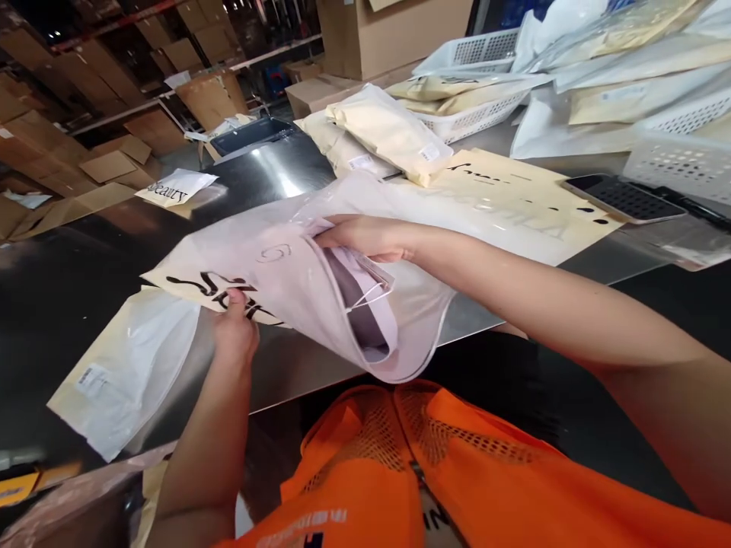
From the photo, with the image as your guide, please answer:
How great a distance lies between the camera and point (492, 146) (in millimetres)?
804

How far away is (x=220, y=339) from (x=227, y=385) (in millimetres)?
71

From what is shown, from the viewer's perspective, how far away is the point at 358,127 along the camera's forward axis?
0.52 m

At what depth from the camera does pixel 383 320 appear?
0.23 metres

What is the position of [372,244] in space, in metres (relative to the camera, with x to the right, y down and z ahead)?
(0.005, -0.035, 0.217)

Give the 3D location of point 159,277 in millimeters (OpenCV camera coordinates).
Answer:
(-223, 6, 217)

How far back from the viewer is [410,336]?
11.12 inches

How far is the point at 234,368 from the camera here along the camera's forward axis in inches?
10.23

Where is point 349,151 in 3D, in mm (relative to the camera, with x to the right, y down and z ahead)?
(-43, -421, 619)

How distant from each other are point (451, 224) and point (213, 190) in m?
0.85

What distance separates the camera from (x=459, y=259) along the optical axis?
228 millimetres

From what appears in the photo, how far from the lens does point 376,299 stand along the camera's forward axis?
23.1 centimetres

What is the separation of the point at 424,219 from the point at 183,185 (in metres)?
0.86

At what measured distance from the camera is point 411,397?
0.40 metres

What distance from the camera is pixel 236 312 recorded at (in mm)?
258
